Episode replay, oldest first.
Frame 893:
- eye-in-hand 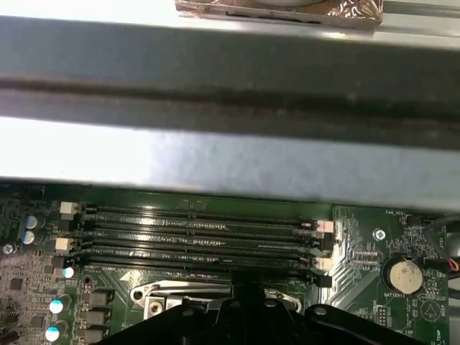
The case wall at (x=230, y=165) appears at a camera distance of 3 cm.
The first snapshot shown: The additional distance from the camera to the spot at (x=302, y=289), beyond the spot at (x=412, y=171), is 14 cm.
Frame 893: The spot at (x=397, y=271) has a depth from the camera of 17 cm.
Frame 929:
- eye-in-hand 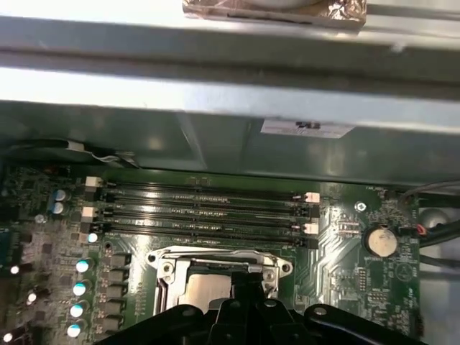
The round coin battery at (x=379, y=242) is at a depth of 20 cm.
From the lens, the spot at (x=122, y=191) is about 20 cm away.
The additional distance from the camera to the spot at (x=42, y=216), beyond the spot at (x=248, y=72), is 14 cm.
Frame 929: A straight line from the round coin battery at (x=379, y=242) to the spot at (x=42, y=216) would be 24 cm long.
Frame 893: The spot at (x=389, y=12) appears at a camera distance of 23 cm.
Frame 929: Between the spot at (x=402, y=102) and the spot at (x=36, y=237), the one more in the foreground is the spot at (x=402, y=102).
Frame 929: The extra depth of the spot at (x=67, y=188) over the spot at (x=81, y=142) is 4 cm.
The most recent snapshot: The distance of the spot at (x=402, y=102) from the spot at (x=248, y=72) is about 3 cm.
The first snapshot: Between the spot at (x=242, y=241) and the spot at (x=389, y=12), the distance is 21 cm.
